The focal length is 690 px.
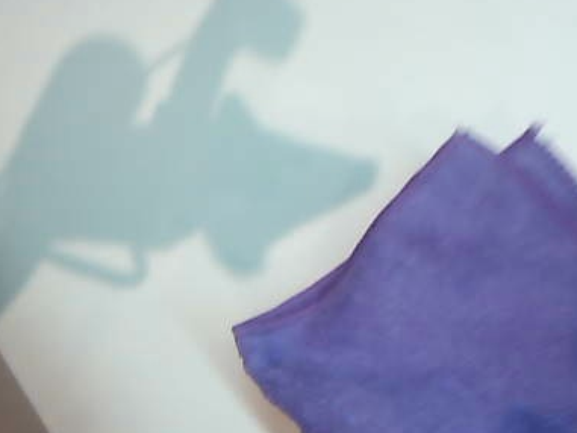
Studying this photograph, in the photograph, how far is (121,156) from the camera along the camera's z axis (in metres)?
0.386

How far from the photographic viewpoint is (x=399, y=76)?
32.6cm

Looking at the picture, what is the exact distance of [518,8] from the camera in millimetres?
309

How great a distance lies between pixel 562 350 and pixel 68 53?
0.326 metres

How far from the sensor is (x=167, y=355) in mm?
340

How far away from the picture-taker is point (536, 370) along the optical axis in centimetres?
25.0

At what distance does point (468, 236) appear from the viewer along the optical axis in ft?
0.860

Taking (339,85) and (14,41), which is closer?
(339,85)

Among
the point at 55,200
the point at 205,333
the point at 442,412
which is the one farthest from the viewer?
the point at 55,200

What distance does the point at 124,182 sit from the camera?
1.250ft

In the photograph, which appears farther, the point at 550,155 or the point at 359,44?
the point at 359,44

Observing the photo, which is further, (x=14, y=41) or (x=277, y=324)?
(x=14, y=41)

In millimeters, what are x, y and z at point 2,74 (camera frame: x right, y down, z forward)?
(-179, -89, 446)

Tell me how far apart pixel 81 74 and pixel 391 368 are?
0.862 feet

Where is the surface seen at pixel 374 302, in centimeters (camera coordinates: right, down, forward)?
(3.4, 3.3, 26.7)

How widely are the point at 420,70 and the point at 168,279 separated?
6.33 inches

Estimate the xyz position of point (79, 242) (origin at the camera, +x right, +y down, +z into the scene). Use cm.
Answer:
(-11.4, 1.5, 38.3)

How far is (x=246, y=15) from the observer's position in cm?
37.5

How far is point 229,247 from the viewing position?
1.119 ft

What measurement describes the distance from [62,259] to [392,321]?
0.667 ft

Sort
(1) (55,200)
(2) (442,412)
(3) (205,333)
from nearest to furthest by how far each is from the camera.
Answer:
(2) (442,412), (3) (205,333), (1) (55,200)

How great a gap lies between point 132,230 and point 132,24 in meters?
0.125

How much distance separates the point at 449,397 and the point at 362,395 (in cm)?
3.2
